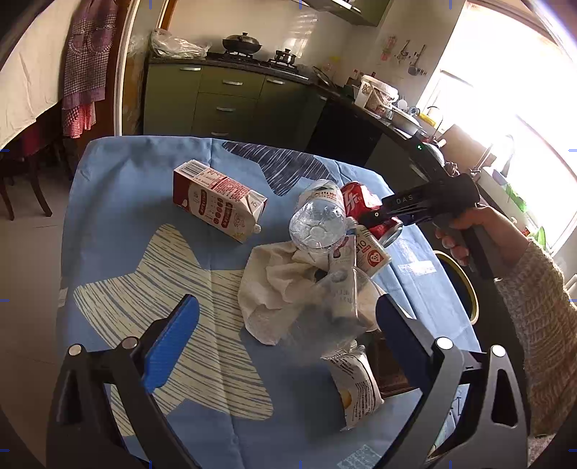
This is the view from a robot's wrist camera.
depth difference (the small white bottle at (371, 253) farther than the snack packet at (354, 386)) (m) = 0.11
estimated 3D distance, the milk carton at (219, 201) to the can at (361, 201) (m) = 0.20
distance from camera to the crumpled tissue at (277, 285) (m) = 0.22
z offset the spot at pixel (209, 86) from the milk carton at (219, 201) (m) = 1.03
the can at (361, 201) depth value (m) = 0.31
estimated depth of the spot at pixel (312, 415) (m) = 0.15
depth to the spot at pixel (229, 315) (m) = 0.19
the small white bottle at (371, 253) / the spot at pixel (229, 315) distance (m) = 0.18
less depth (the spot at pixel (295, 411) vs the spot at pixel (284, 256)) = spot at pixel (295, 411)
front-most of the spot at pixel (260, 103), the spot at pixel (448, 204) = spot at pixel (448, 204)
